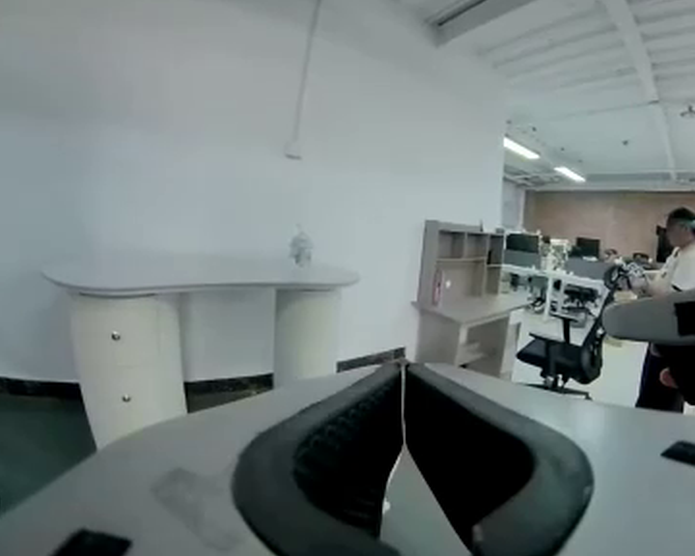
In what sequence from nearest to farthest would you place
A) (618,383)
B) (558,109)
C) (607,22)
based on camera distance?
1. (607,22)
2. (618,383)
3. (558,109)

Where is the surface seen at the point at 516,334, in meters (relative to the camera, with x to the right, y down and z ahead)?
(1.352, 0.511, 2.160)

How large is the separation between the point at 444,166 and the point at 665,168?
185.18 inches

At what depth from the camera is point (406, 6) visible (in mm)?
1475

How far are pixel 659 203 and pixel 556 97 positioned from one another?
3342mm

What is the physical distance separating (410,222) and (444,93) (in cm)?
105.1

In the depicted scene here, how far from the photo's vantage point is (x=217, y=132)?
4.092 feet

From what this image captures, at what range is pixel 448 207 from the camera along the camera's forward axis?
2075mm

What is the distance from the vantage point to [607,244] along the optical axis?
3.95 m

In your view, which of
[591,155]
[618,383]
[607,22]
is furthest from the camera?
[591,155]

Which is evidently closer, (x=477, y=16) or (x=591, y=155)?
(x=477, y=16)

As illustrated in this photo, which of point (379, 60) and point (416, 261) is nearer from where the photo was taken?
point (379, 60)

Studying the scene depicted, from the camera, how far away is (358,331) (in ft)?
6.24

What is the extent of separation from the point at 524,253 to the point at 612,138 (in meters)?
2.15

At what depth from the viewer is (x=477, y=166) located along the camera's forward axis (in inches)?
84.87

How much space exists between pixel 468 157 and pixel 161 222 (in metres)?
2.14

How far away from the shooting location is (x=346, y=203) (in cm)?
166.1

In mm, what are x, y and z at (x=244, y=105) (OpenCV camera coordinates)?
(-539, -826, 1265)

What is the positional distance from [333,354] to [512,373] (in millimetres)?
1833

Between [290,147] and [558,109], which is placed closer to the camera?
[290,147]

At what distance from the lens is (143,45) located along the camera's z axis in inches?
38.15

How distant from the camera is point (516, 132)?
10.767ft

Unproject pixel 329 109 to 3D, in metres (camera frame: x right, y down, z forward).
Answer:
(-0.127, -0.937, 1.466)
